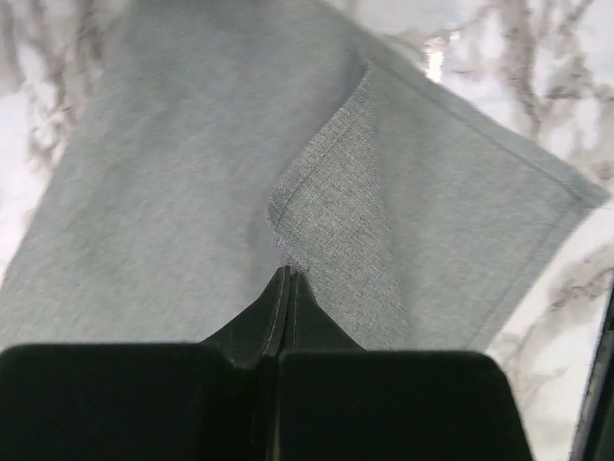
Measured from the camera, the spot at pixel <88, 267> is 21.3cm away.
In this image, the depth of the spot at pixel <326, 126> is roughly 20.1cm.
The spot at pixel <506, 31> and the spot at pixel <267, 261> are 17.6cm apart.
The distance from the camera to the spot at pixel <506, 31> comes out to 19.5cm.
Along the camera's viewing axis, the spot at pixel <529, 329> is 21.8cm out.
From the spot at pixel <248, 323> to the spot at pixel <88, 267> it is 16.4cm.
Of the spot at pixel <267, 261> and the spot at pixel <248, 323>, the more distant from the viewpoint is the spot at pixel <267, 261>.
